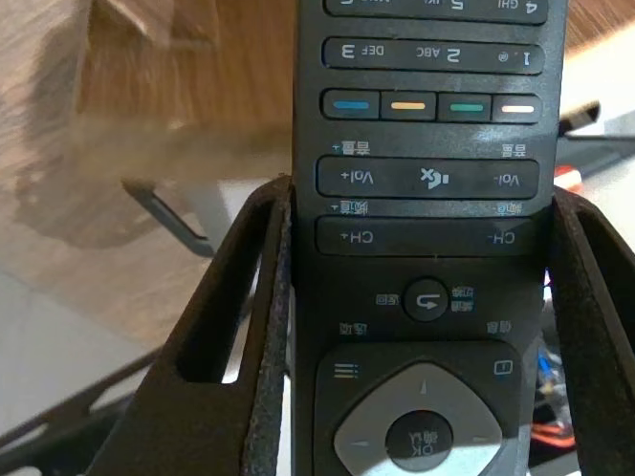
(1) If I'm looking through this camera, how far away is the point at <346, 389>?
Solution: 10.6 centimetres
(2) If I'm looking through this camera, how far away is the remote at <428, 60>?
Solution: 10.1 centimetres
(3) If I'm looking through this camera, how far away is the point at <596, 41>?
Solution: 16.2 centimetres
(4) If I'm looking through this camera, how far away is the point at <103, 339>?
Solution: 116.6 centimetres
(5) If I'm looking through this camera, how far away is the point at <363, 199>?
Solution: 10.4 centimetres
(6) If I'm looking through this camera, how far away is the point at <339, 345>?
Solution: 10.7 centimetres
